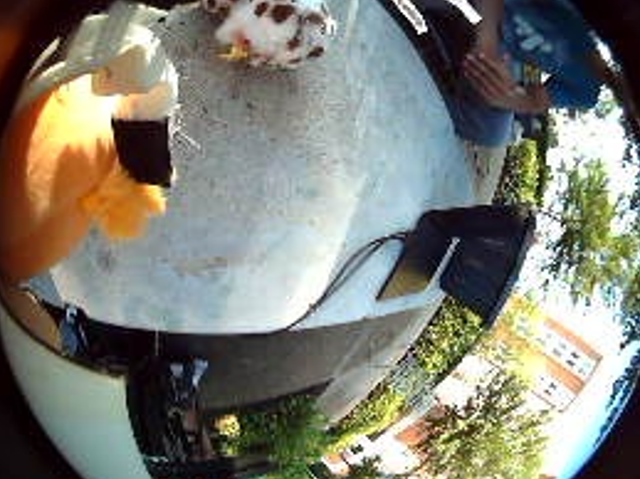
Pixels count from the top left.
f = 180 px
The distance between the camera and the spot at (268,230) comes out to 22.1cm.
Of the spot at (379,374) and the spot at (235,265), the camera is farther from the spot at (379,374).
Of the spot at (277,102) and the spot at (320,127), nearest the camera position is the spot at (277,102).
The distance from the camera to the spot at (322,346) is 147.4cm.
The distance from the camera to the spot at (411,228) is 41.2cm.
